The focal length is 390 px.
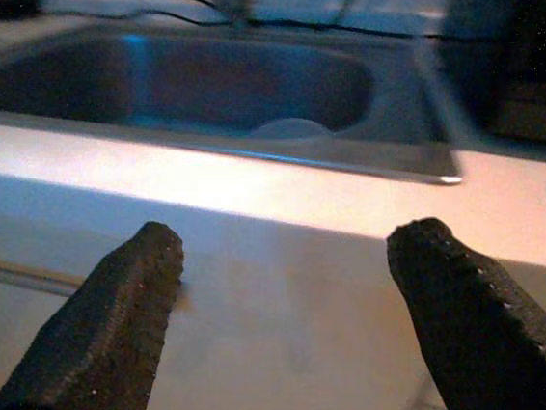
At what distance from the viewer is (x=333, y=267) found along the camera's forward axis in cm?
21.2

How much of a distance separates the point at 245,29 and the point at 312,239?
53.9 cm

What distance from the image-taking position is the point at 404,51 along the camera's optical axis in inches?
21.74

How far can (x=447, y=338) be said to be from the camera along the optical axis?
0.257 feet

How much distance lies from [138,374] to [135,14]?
79.1 centimetres

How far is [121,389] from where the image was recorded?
0.06 meters

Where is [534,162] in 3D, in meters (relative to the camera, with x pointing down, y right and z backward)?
(-0.029, 0.181, -0.270)

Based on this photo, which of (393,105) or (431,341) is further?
(393,105)

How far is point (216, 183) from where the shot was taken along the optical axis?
0.24 m

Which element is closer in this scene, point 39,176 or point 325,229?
point 325,229

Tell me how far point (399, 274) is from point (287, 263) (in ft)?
0.40

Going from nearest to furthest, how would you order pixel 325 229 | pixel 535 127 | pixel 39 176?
pixel 325 229, pixel 39 176, pixel 535 127

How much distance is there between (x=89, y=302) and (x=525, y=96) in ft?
1.03

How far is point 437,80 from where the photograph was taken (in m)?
0.43

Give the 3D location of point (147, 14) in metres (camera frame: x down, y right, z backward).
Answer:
(-0.356, -0.236, -0.710)

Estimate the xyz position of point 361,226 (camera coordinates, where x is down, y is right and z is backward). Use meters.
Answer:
(0.011, 0.046, -0.205)

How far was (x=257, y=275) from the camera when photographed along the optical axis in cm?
23.2

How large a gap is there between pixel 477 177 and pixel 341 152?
0.288 feet

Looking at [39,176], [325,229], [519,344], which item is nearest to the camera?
[519,344]

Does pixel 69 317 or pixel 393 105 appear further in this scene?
pixel 393 105

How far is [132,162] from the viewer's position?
256 millimetres

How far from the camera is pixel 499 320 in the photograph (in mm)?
66

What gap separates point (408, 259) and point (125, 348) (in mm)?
68
